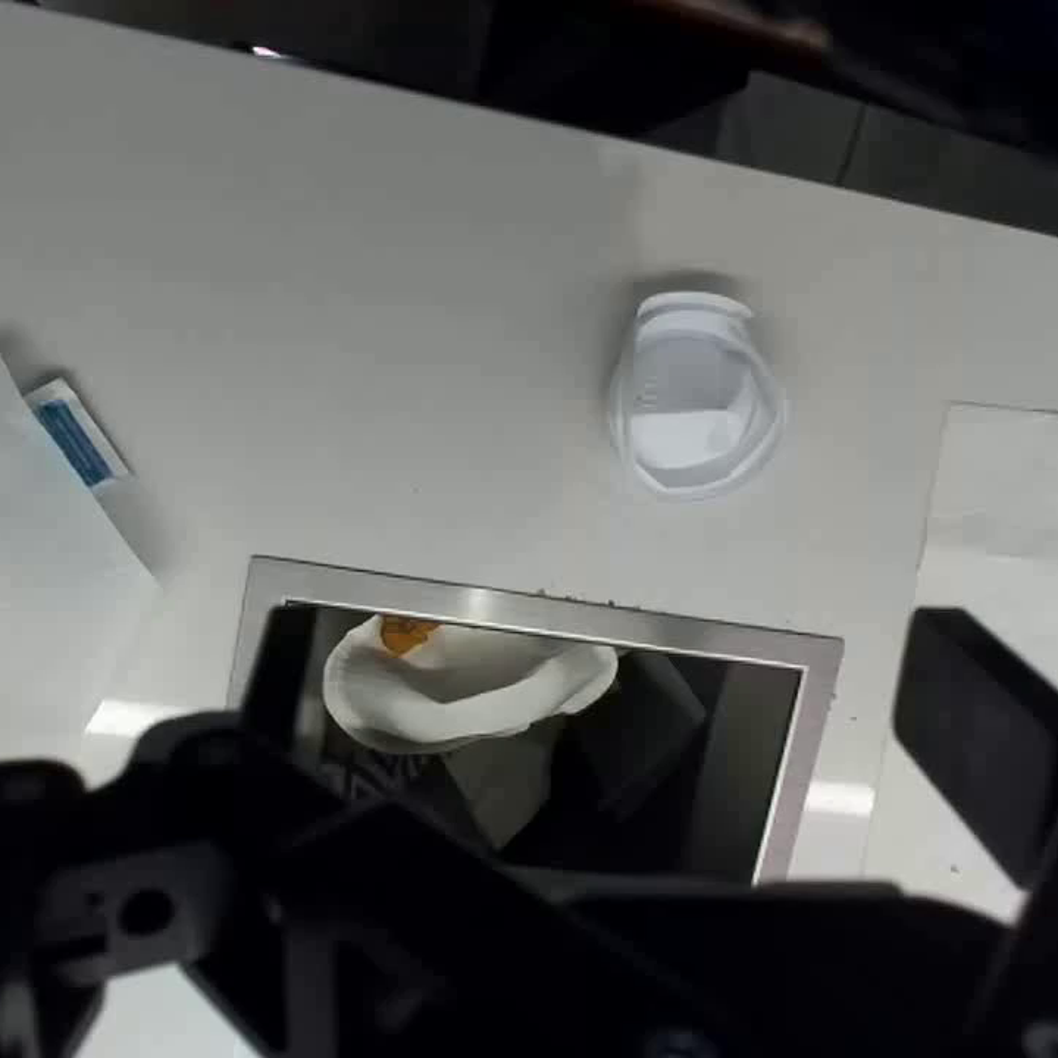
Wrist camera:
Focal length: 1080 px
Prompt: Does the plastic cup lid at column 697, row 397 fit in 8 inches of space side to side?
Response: Yes

